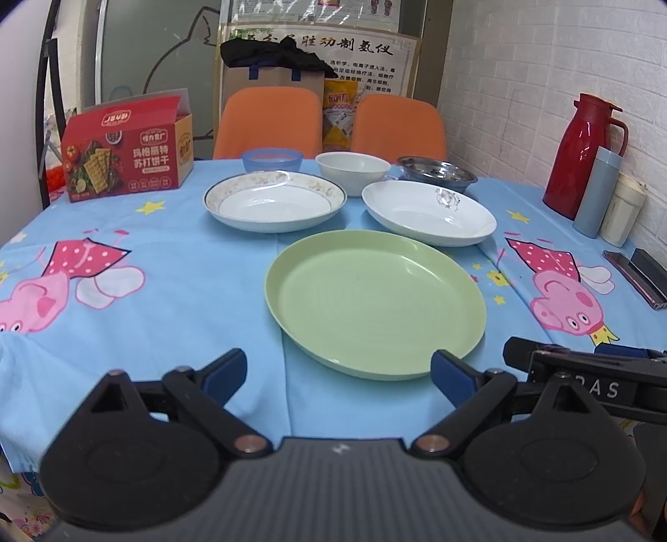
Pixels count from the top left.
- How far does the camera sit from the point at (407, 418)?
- 16.7 cm
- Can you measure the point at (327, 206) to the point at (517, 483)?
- 36.5 cm
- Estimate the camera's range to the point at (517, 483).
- 4.2 cm
